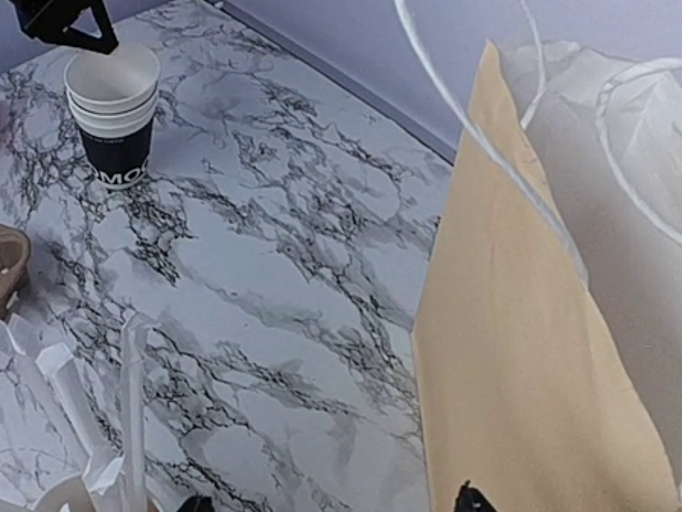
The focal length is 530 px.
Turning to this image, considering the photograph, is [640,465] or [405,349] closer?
[640,465]

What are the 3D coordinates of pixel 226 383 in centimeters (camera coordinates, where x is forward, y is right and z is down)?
(40.1, -9.1, 10.1)

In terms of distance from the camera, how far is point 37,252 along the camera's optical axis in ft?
1.54

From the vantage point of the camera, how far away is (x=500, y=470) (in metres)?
0.21

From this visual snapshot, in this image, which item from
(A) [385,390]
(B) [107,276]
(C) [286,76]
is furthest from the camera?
(C) [286,76]

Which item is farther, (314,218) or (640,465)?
(314,218)

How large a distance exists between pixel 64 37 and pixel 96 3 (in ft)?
0.14

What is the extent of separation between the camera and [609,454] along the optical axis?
0.12 meters

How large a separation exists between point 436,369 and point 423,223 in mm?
207

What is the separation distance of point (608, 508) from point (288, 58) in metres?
0.69

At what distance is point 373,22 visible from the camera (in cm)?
60.6

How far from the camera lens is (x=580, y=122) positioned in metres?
0.26

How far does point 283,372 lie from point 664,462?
33.0 cm

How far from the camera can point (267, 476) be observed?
0.36 m

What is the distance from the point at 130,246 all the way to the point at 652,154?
0.44m

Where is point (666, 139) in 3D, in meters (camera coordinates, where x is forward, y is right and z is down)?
(0.230, 0.167, -0.059)

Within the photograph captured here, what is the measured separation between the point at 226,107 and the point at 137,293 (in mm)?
280

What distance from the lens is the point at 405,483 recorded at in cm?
35.8

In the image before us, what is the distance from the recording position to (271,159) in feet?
1.85

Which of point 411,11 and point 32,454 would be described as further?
point 411,11

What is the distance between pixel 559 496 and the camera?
15.3cm

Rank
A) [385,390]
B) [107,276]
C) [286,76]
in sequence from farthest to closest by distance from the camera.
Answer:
[286,76], [107,276], [385,390]

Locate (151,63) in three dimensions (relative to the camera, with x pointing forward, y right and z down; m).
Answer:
(0.442, -0.175, -0.178)
